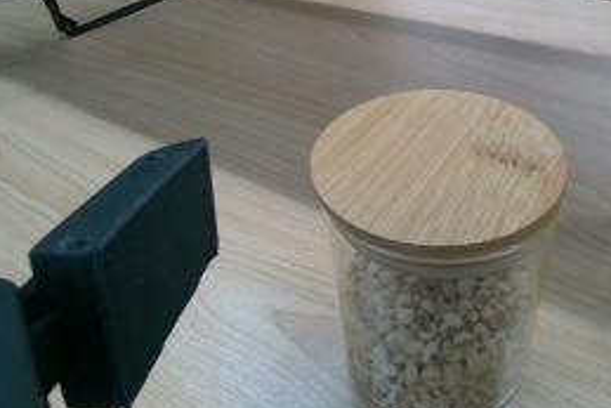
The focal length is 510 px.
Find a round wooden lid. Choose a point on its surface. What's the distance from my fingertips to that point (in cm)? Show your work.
Where the fingertips would meet: pixel (418, 165), depth ≈ 11.2 cm
Round wooden lid: pixel (439, 166), depth ≈ 13.2 cm
Forward = object depth − fingertip depth = 13.2 − 11.2 = 2.0 cm
Right of the fingertips ≈ 0.7 cm
Down from the fingertips ≈ 0.1 cm
Total distance = √(forward² + right² + down²) = √(2.0² + 0.7² + 0.1²) = 2.1 cm
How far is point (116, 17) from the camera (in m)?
0.46
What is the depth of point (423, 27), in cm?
41.5
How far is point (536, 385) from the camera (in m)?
0.17
